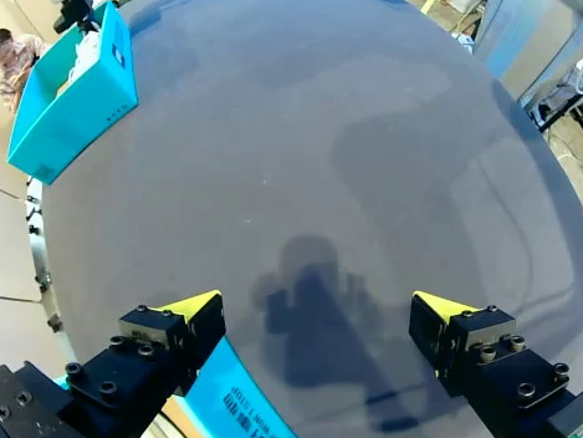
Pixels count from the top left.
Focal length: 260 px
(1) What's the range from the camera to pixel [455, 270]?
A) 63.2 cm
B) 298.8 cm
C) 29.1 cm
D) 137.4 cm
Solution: C
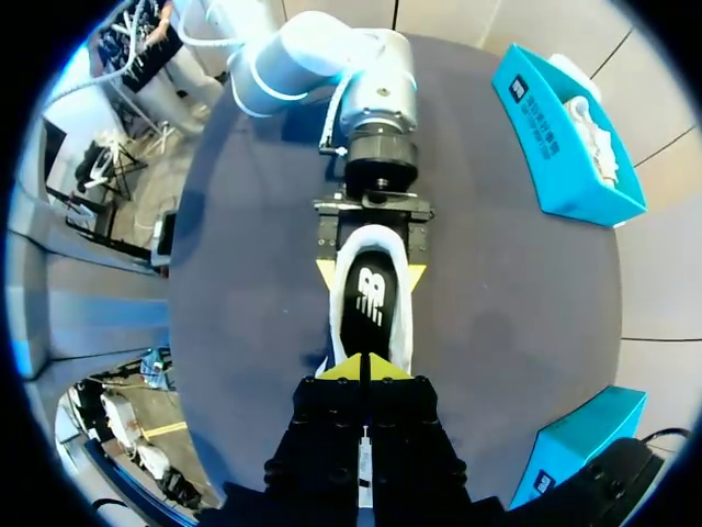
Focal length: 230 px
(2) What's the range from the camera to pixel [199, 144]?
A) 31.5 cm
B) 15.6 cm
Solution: A
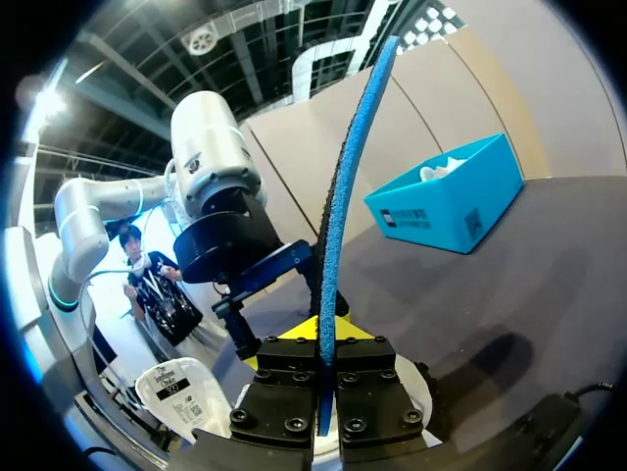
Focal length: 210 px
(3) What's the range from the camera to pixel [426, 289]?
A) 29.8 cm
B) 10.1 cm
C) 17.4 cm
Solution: A
